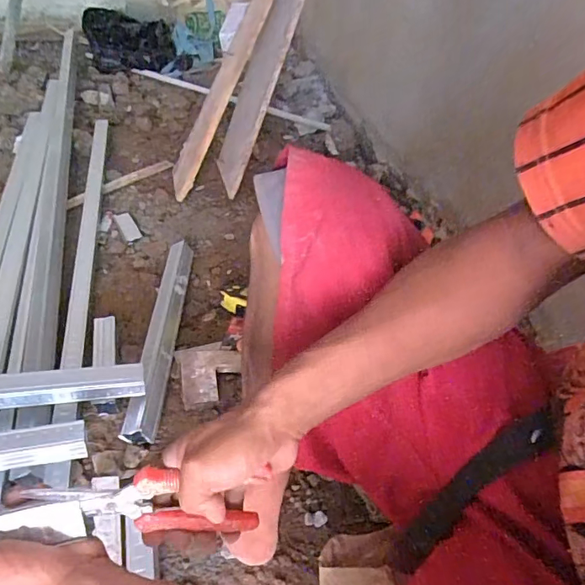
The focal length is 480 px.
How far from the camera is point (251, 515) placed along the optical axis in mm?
366

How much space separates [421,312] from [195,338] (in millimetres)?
586

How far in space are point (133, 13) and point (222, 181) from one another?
1071 mm

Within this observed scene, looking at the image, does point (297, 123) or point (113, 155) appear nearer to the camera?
point (113, 155)

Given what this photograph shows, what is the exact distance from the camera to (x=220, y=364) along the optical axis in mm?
751

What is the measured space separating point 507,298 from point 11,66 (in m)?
1.66

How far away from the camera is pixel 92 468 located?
638 mm

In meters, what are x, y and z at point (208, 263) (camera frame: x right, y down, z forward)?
(-0.181, -0.060, 1.012)

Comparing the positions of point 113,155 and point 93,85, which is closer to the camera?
point 113,155

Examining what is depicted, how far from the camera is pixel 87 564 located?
0.30 meters

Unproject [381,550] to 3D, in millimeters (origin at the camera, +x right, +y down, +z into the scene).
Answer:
(91, 267, 486)

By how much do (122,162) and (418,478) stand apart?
43.72 inches

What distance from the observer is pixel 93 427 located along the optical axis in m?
0.69

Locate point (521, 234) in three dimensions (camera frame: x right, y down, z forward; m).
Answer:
(0.149, -0.037, 0.337)

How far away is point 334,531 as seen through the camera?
0.61 metres

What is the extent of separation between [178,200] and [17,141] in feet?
1.75

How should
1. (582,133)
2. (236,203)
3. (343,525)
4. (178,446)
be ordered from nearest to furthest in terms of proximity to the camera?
(582,133)
(178,446)
(343,525)
(236,203)

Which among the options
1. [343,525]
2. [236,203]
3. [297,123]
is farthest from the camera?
[297,123]

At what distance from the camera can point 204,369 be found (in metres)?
0.74

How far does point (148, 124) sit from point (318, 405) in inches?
51.59

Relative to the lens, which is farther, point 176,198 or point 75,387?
point 176,198

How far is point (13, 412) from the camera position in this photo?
631mm

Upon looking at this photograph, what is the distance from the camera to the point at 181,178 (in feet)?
3.88
